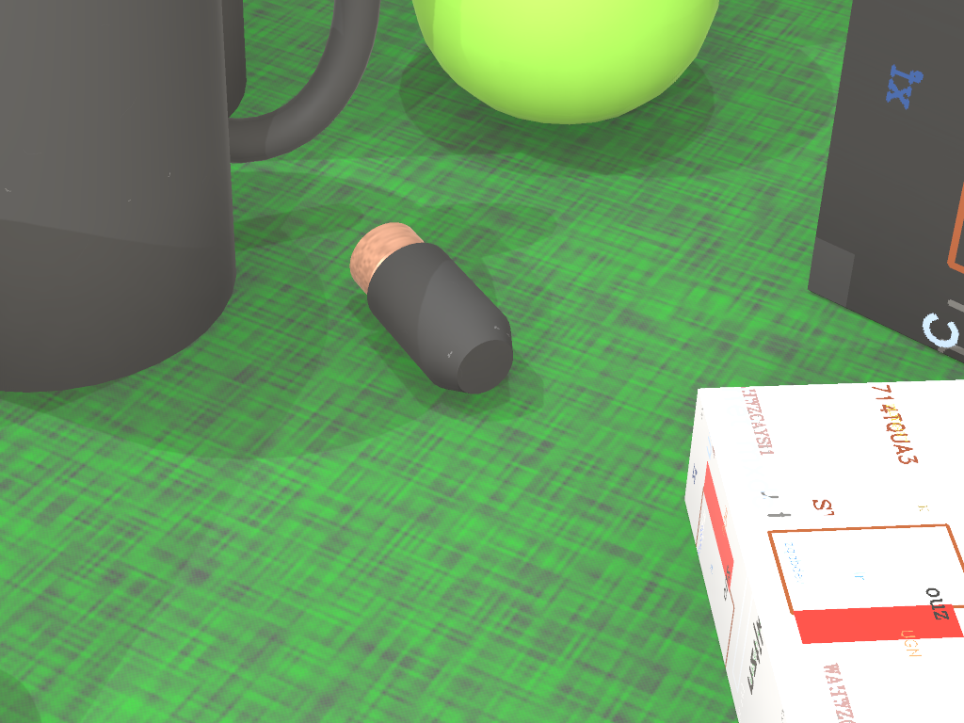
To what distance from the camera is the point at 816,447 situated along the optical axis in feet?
1.232

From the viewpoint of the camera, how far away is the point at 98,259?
0.412 meters

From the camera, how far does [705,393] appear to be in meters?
0.387

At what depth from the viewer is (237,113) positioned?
0.516m

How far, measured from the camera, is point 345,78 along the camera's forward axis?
45.3cm

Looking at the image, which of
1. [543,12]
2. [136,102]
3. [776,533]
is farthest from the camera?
[543,12]

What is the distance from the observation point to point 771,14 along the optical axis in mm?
564

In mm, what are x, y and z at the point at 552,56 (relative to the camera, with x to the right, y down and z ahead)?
(16, -70, 477)

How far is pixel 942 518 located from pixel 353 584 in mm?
108

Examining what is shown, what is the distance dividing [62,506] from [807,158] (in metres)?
0.208

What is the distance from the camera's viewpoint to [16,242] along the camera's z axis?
40.4 cm

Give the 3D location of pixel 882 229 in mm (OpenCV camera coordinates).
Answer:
(85, -28, 441)

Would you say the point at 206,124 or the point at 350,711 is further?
the point at 206,124

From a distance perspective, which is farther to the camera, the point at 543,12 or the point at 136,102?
the point at 543,12

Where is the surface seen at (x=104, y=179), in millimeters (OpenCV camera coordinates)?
(-73, -35, 402)

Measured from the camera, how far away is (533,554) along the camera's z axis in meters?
0.394

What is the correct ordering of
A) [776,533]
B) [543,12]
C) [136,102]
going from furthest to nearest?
1. [543,12]
2. [136,102]
3. [776,533]

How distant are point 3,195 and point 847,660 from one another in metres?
0.182

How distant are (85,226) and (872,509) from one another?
0.529ft

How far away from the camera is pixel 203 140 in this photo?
42.0cm

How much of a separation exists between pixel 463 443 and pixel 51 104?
0.345 feet

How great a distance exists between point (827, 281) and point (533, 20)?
0.089 meters

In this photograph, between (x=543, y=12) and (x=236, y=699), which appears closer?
(x=236, y=699)
